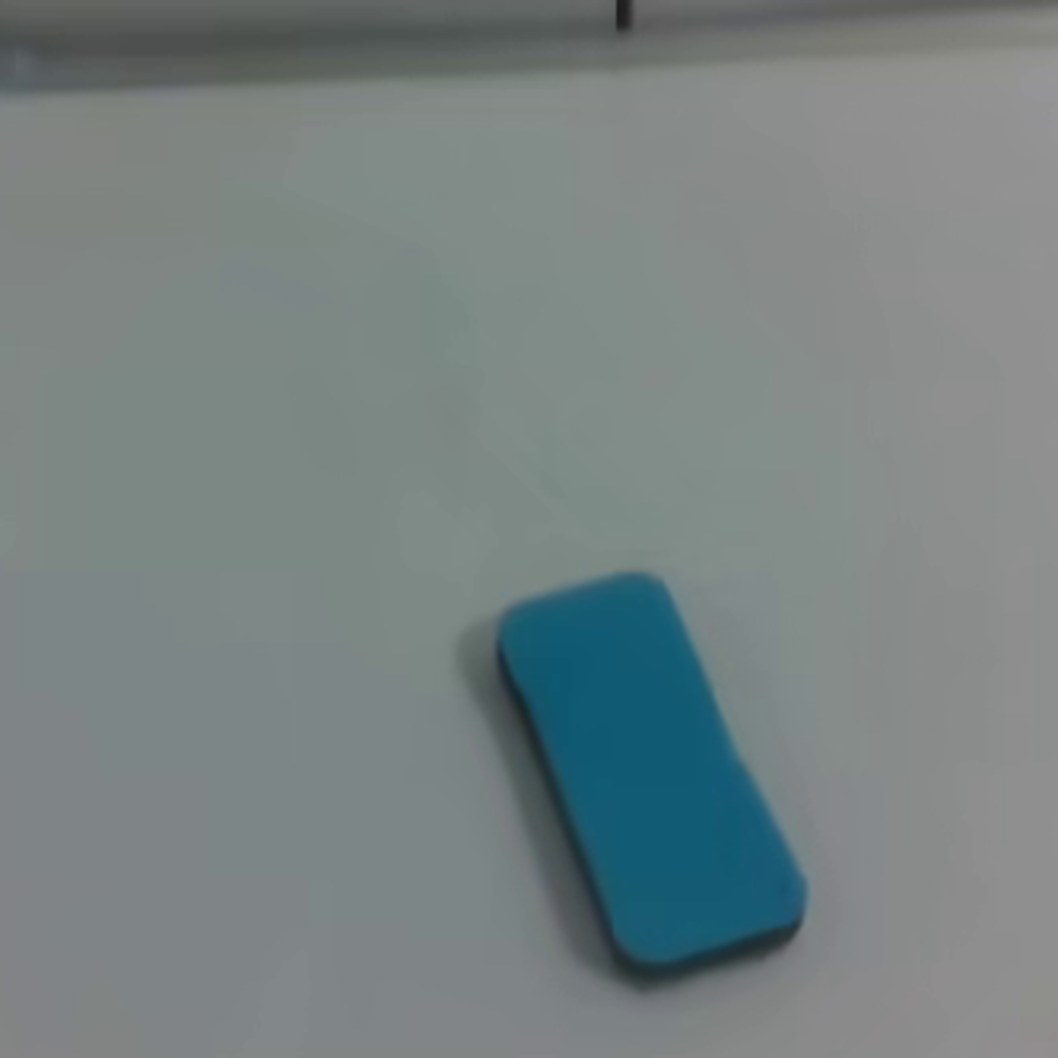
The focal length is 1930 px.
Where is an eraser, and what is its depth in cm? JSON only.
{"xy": [646, 773], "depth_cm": 48.7}
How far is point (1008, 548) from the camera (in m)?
0.537
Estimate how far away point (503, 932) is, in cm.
46.9
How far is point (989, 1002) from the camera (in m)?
0.453
